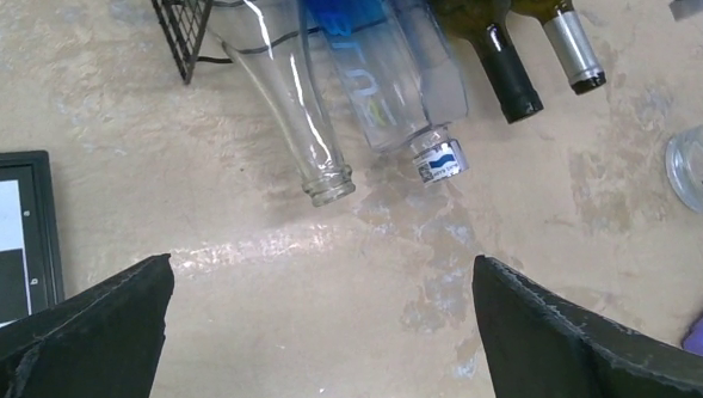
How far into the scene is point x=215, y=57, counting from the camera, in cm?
35.1 centimeters

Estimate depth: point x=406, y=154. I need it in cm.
40.3 centimeters

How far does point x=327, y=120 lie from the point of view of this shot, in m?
0.315 meters

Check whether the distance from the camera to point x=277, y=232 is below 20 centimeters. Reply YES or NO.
NO

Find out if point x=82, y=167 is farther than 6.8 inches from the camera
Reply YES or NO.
YES

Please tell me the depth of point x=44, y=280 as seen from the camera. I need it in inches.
10.3 inches

